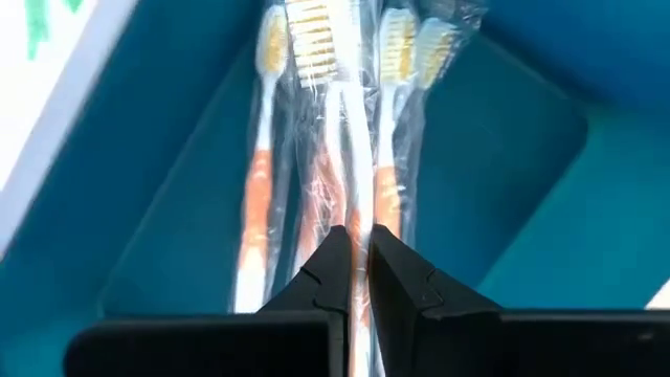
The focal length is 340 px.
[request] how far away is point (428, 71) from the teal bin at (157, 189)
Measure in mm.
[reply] 146 millimetres.
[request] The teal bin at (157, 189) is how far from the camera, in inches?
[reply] 7.0 inches.
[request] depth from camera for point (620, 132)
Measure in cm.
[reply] 14.8 centimetres.
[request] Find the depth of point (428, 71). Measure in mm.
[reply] 152 millimetres.
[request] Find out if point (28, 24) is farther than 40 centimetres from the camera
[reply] No.
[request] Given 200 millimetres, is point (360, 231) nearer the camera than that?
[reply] Yes.
